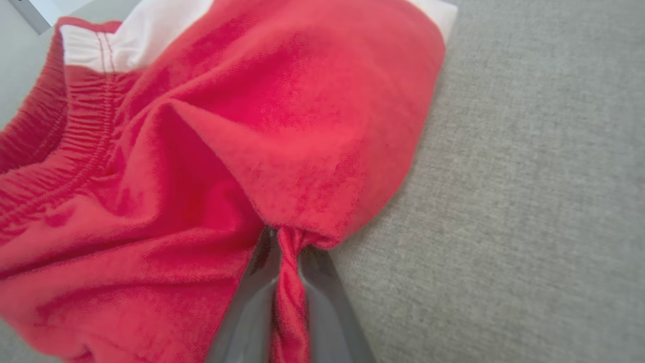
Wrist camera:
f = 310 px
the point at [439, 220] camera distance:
8.5 centimetres.
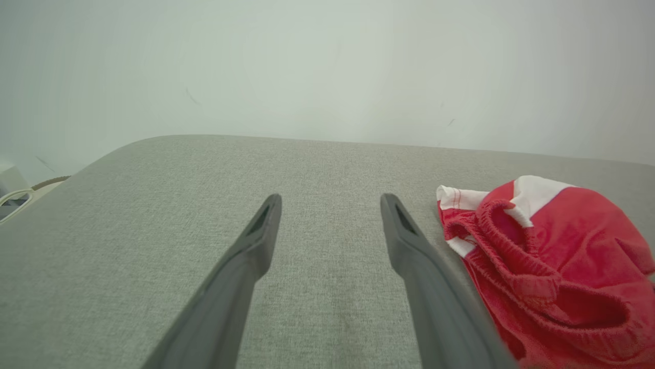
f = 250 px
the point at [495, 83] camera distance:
49.6 centimetres.
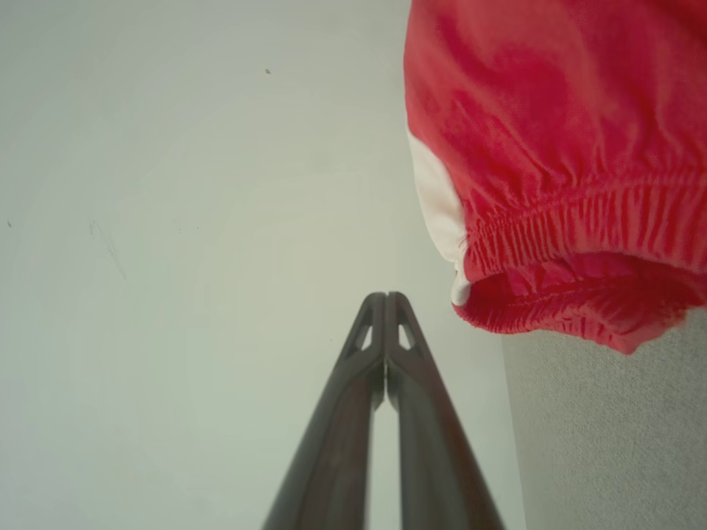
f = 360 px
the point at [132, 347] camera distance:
59.2 centimetres.
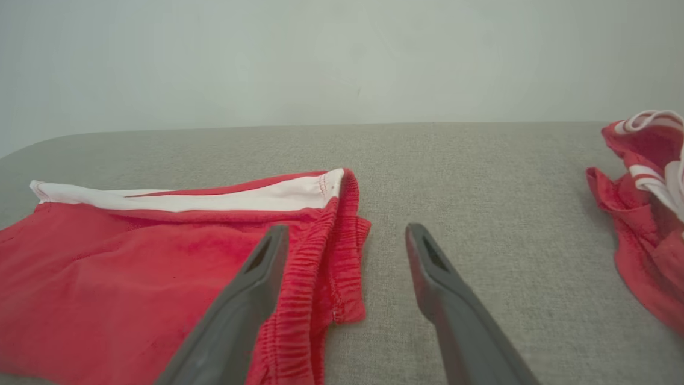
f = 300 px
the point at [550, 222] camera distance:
19.4 centimetres.
